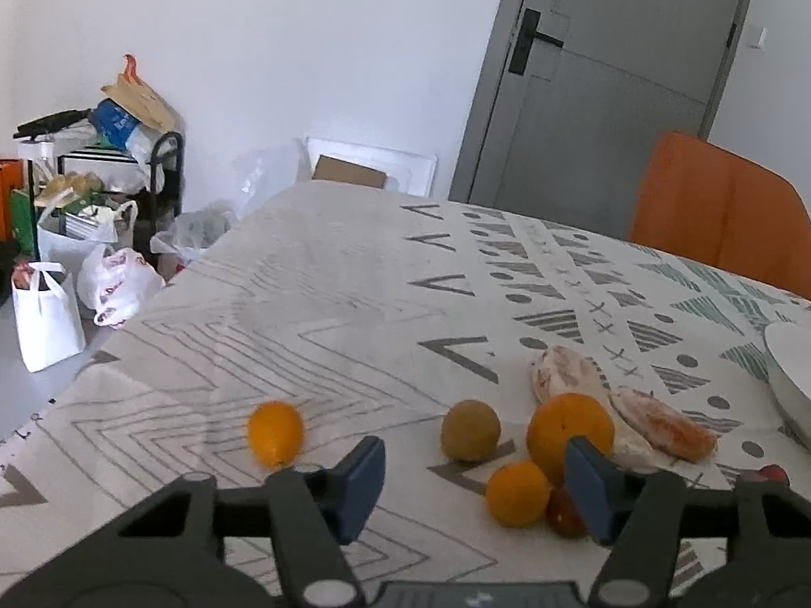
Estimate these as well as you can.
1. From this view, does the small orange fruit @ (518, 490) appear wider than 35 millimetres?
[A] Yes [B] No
B
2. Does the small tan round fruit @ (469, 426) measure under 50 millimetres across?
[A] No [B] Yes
B
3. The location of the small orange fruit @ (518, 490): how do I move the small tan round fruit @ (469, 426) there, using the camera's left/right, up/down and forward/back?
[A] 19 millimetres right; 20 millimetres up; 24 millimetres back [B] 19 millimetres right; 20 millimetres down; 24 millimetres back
B
